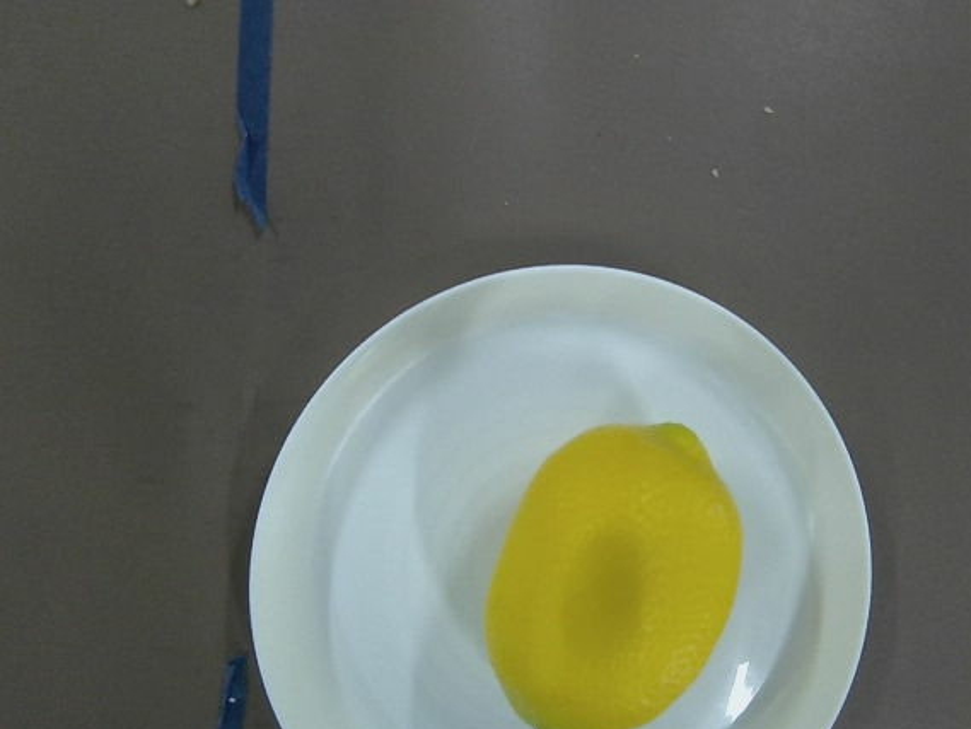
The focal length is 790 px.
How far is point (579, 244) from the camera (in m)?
0.25
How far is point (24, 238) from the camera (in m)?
0.24
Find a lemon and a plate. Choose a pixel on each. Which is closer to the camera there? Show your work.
Lemon: pixel (616, 579), depth ≈ 19.3 cm
Plate: pixel (407, 461), depth ≈ 24.4 cm
Comparison: 19.3 < 24.4
Closer: lemon
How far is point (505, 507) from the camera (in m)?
0.25
